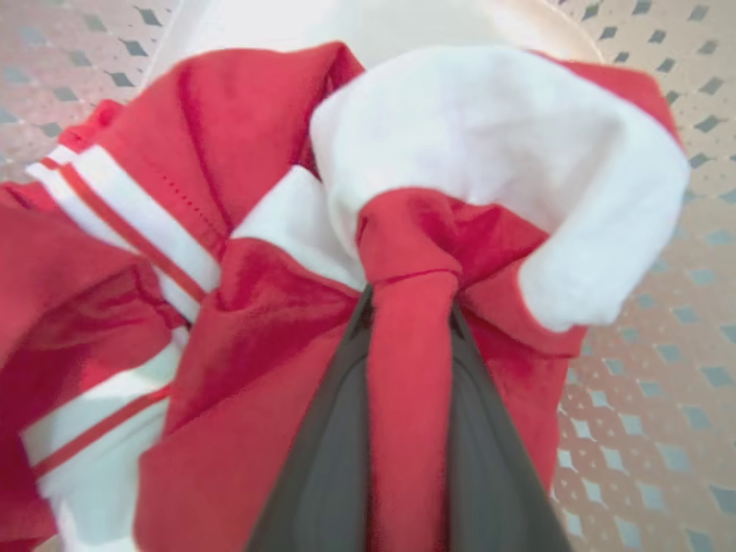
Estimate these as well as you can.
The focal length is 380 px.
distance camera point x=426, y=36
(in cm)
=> I'd say 17.0 cm.
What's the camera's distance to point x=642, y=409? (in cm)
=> Roughly 9.5 cm from the viewpoint.
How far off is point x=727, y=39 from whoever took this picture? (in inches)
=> It's roughly 3.6 in from the lens.
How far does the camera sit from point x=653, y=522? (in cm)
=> Close to 8.2 cm.
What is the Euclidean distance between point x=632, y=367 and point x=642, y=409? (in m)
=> Around 0.012 m, point to point.
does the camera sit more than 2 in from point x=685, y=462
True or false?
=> True
